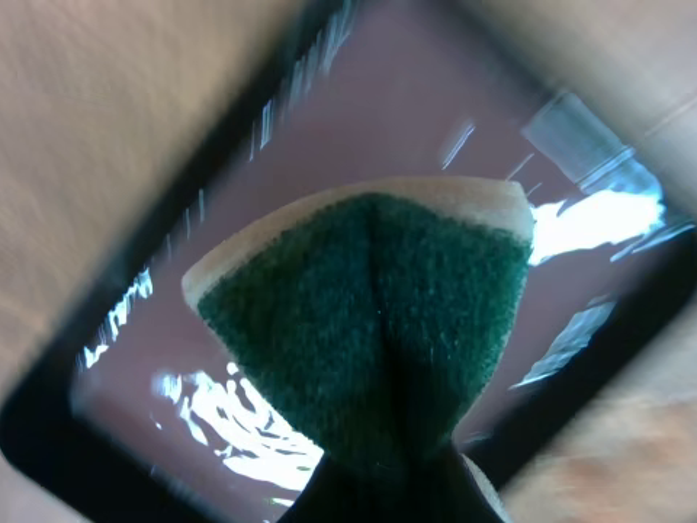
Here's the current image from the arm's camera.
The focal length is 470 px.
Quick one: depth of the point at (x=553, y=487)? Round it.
23 centimetres
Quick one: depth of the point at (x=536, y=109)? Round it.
20 centimetres
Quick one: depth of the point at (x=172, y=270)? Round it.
23 centimetres
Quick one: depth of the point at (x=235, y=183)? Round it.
22 centimetres
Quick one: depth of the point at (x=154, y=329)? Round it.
24 centimetres
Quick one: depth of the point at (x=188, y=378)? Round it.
24 centimetres
